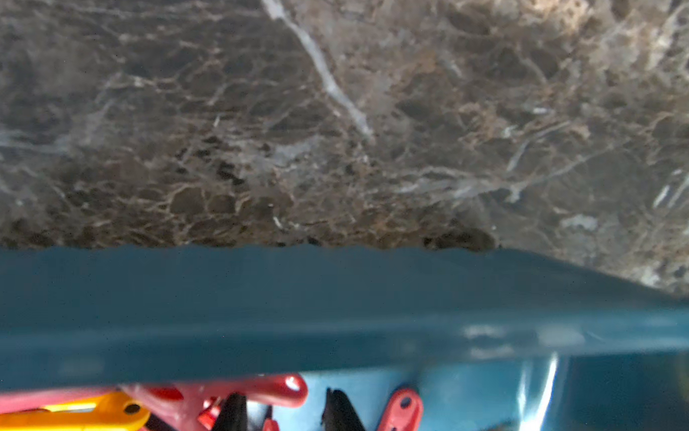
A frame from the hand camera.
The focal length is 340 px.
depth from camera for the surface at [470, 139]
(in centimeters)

around 11.7 cm

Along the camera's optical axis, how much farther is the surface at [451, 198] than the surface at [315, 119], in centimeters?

around 2.2 cm

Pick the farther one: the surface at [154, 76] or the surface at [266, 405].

the surface at [266, 405]

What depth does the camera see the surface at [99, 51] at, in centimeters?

around 7.4 cm

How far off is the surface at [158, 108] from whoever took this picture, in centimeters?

around 8.2 cm

